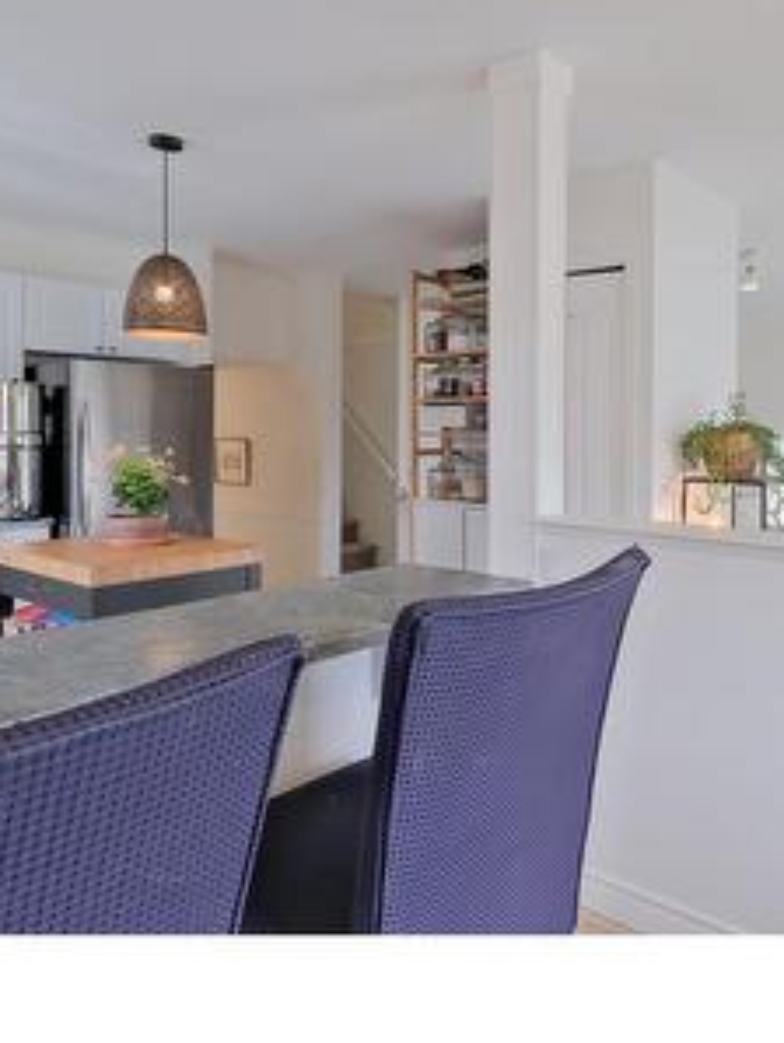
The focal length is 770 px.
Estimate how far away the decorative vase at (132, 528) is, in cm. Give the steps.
Edges: (101, 528), (170, 528)
Real size: about 24.8 cm
Size in the image = 170 - 101 = 69 px
Depth = focal length * real size / size in the image = 770 * 24.8 / 69 = 276.8 cm
